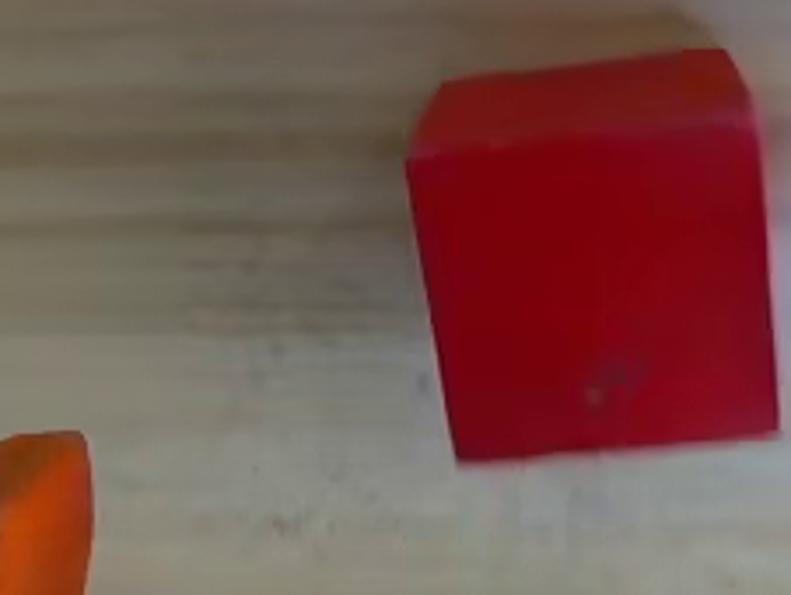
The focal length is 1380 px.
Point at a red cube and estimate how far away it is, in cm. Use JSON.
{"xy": [586, 194], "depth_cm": 15.4}
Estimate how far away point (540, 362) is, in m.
0.163
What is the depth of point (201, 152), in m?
0.200
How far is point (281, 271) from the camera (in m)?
0.206
